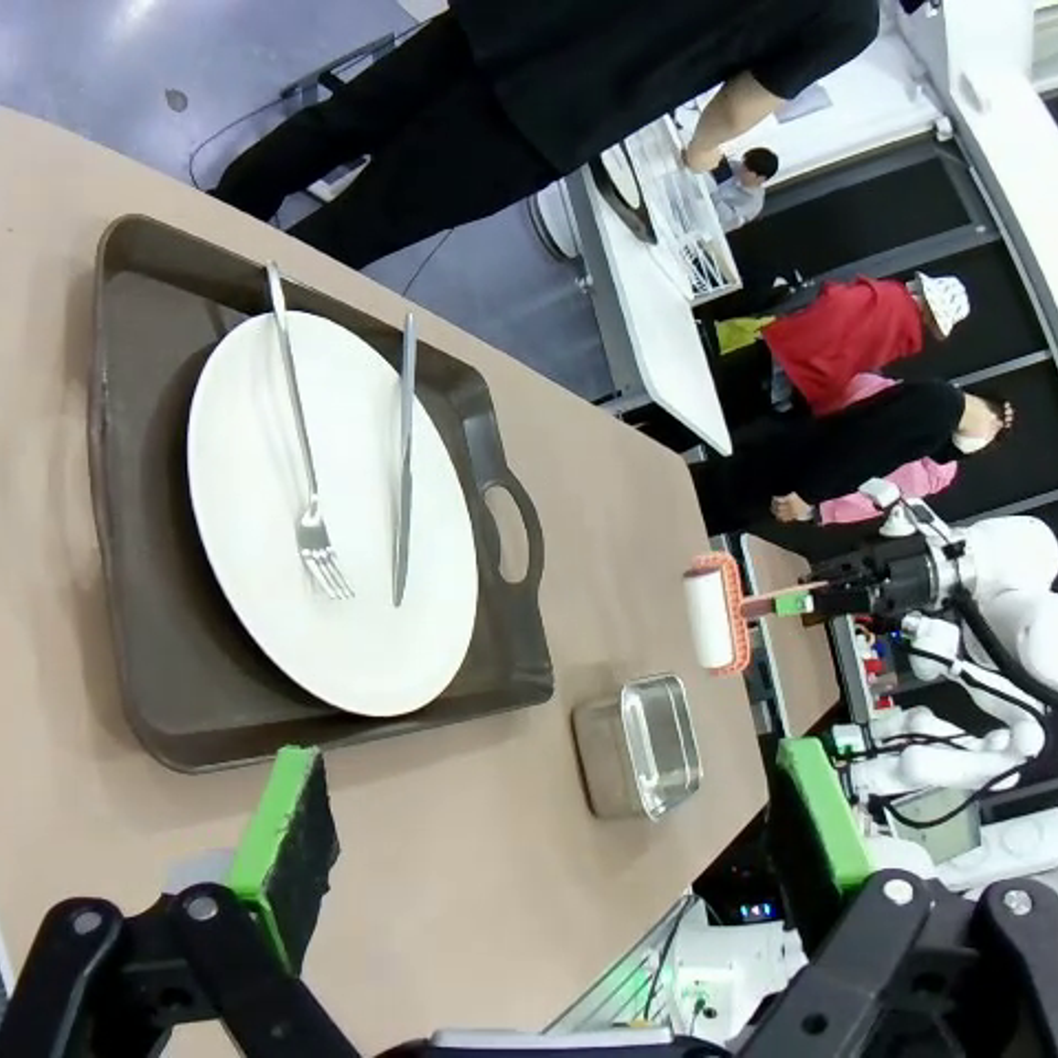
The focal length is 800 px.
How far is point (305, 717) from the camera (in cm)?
42.1
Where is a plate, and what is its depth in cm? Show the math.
Location: (333, 519)
Endpoints: (238, 327), (426, 703)
Size in pixels = √((426 − 238)² + (703 − 327)²) = 420 px
Actual size ≈ 25.1 cm
Distance = focal length × actual size ÷ size in pixels = 800 × 25.1 ÷ 420 = 47.8 cm
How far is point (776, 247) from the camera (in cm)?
439.4
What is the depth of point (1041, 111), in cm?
344.0
